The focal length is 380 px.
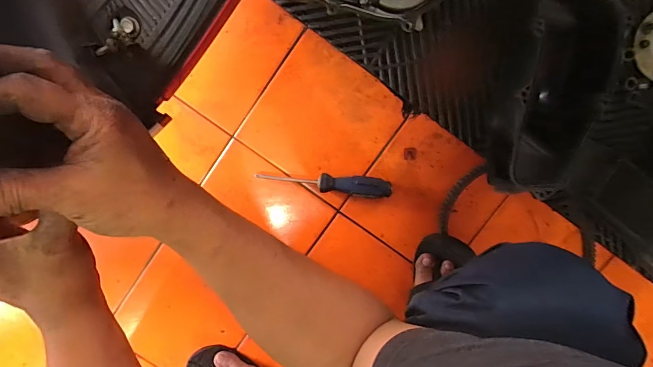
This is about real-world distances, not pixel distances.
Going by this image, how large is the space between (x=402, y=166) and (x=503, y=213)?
20.5 centimetres

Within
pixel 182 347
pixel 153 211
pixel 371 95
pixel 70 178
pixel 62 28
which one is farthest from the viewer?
pixel 182 347

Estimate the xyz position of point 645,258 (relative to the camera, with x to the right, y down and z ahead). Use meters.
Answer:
(0.515, 0.121, 0.616)

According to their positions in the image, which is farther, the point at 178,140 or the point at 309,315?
the point at 178,140

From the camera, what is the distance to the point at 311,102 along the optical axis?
0.589 metres

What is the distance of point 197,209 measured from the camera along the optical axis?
25.0cm

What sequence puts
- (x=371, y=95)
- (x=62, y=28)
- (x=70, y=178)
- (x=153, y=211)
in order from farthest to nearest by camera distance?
(x=371, y=95) → (x=62, y=28) → (x=153, y=211) → (x=70, y=178)

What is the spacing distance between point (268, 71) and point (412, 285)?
408 millimetres

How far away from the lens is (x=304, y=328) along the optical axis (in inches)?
11.80

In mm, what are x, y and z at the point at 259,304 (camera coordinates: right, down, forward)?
(-52, 94, 297)

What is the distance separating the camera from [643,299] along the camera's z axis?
66.7cm

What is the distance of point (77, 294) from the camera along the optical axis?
28.1 cm

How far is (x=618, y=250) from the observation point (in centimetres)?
64.6

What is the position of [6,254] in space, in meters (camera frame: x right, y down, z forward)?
(-0.209, 0.047, 0.250)

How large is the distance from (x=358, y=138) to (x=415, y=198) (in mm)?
131

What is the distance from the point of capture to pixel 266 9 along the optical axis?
563 mm

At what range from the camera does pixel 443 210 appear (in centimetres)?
59.7

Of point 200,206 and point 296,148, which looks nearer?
point 200,206

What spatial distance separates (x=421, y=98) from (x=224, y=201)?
13.81 inches

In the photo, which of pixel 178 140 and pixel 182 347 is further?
pixel 182 347

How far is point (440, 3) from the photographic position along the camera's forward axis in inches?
22.17

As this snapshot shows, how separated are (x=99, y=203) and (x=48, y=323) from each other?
132 mm

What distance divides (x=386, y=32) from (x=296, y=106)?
6.84 inches
